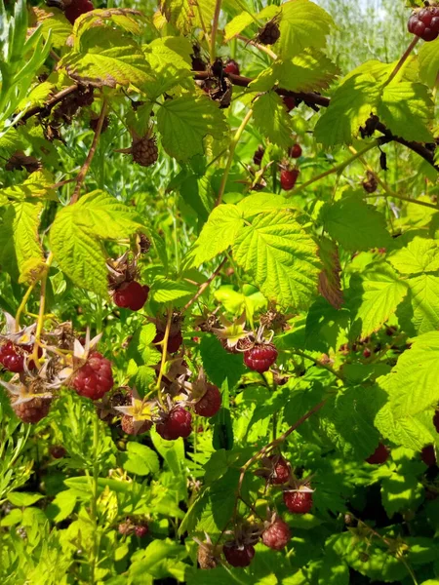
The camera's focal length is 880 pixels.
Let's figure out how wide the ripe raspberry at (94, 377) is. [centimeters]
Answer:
1.8
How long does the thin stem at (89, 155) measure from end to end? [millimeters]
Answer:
47
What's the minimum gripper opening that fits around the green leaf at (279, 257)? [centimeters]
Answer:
3.2
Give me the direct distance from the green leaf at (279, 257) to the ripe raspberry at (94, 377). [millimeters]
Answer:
99
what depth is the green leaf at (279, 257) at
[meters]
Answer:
0.392
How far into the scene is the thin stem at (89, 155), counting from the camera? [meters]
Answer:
0.392
